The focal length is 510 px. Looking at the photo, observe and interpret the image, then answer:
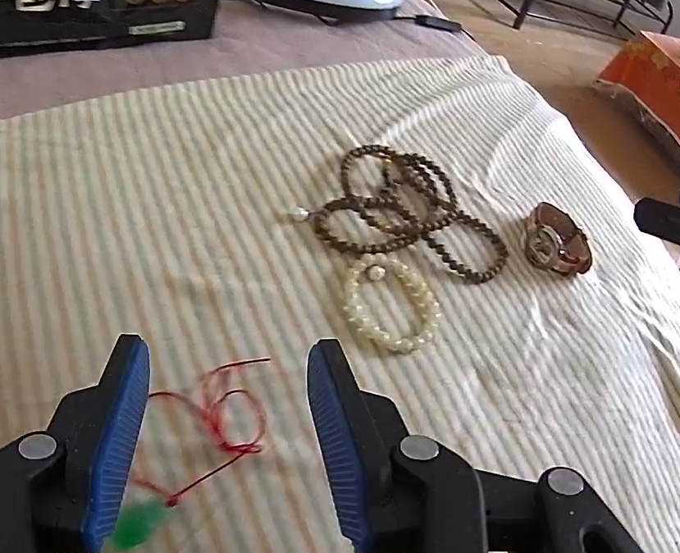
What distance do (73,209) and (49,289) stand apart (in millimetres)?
55

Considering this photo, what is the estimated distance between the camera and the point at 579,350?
321mm

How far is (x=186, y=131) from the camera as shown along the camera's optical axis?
0.317 metres

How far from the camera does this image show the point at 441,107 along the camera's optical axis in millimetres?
435

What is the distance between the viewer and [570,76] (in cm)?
157.8

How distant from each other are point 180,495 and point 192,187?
0.590 ft

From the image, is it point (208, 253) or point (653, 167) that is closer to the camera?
point (208, 253)

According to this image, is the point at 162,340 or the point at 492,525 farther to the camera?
the point at 162,340

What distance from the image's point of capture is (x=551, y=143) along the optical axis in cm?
46.9

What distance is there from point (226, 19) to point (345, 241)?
0.286 metres

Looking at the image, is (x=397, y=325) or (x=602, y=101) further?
(x=602, y=101)

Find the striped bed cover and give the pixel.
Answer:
(141, 215)

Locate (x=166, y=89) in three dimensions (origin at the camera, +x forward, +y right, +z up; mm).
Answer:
(332, -122, 135)

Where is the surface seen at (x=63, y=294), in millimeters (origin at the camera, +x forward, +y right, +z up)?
(222, -134, -11)

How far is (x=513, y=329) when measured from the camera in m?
0.312

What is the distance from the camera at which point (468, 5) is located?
169.3cm

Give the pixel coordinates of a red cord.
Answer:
(173,500)

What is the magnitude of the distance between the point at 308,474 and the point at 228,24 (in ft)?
1.324

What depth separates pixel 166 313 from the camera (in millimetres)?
238
